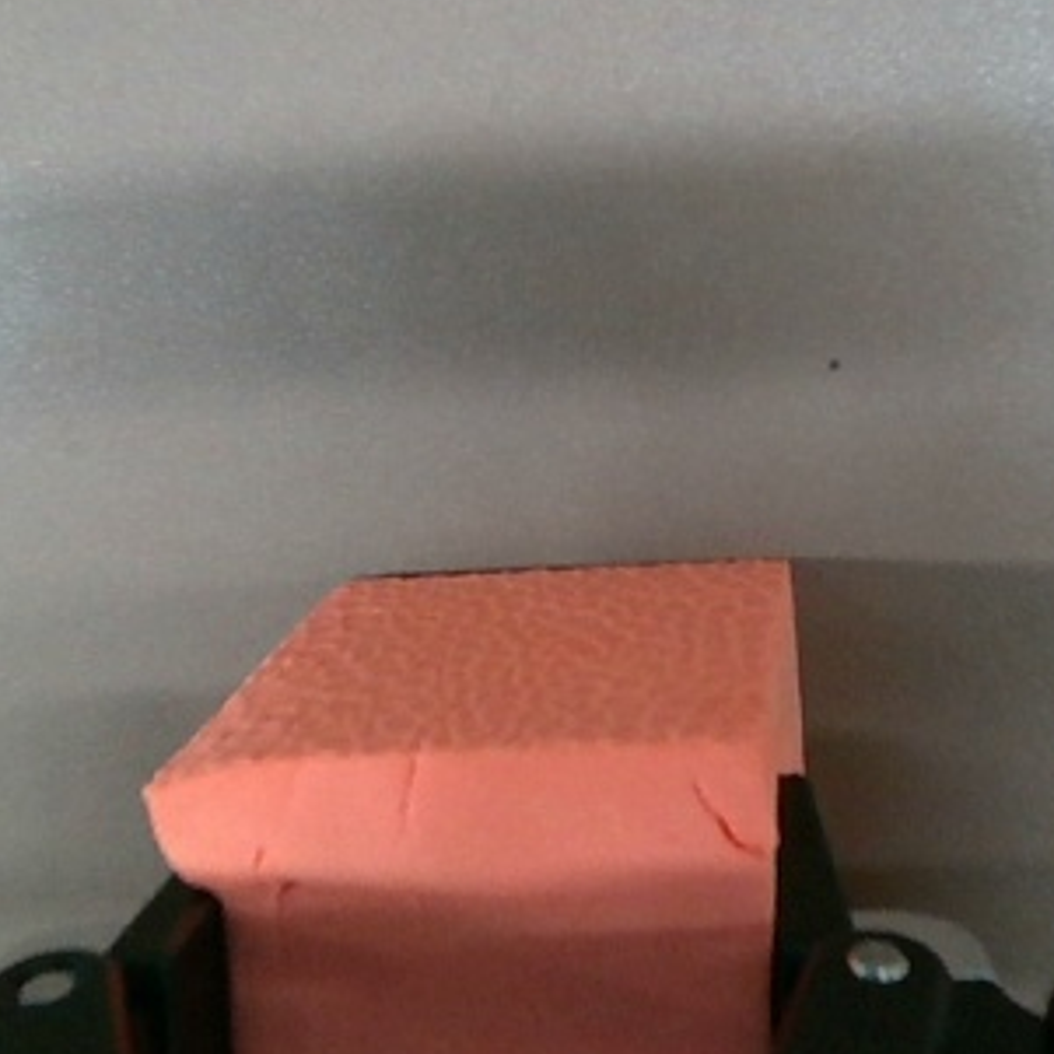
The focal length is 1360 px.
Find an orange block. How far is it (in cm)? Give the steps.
Position in the image: (474, 817)
Edges: (176, 870), (772, 870)
Apparent size = 772 - 176 = 596 px
Physical size ~ 5.4 cm
Distance = focal length * physical size / apparent size = 1360 * 5.4 / 596 = 12.3 cm
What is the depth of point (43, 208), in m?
0.19
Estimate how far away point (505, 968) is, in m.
0.12
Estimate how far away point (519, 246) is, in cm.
17.2
